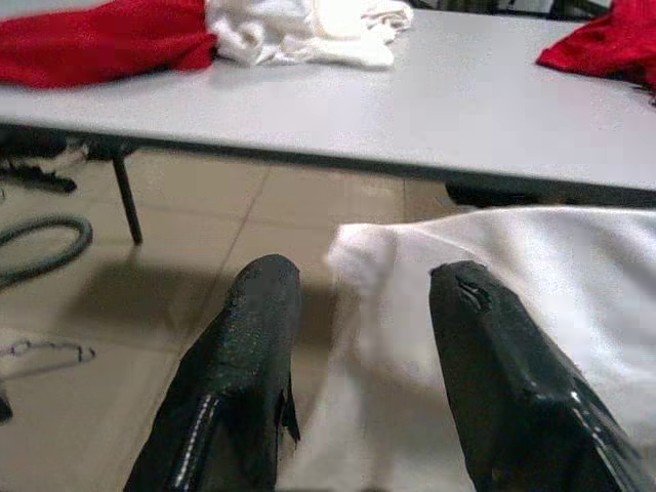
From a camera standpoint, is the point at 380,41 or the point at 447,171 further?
the point at 380,41

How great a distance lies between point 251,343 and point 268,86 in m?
0.42

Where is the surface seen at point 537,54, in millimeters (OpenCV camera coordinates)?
(283, -263, 570)

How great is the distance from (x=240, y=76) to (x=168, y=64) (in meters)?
0.09

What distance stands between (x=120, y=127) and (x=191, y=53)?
153mm

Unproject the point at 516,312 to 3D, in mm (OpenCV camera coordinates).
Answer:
(31, 11, 71)

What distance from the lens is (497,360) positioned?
0.06m

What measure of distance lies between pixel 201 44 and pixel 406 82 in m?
0.24

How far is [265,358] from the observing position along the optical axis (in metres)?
0.06

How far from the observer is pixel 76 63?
431mm

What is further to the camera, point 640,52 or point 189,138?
point 640,52

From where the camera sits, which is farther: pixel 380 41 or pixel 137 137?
pixel 380 41

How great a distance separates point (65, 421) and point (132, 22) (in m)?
0.81

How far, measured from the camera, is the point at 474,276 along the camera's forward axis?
0.08m

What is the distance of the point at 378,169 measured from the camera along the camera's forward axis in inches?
13.33

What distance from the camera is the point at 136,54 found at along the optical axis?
0.45 meters

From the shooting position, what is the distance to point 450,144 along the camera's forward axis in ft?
1.15

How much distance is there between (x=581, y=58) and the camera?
0.55m

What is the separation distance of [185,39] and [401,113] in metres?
0.27

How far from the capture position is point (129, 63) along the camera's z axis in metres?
0.45

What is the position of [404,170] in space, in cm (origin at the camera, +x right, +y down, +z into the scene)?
(5.8, -6.0, 33.3)
